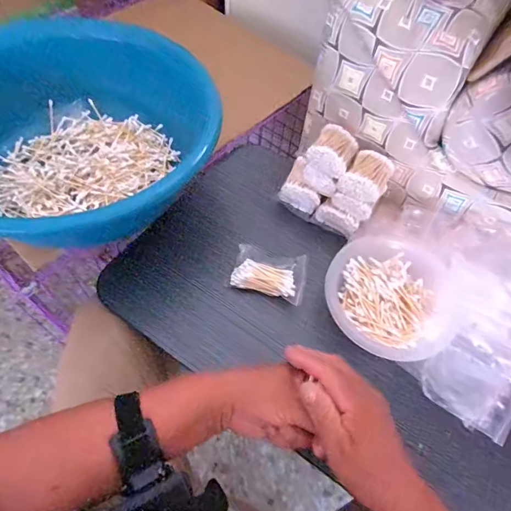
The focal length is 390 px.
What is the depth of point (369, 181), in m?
0.534
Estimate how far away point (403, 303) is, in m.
0.499
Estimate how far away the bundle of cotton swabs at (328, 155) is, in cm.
56.6
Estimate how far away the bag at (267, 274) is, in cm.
55.0
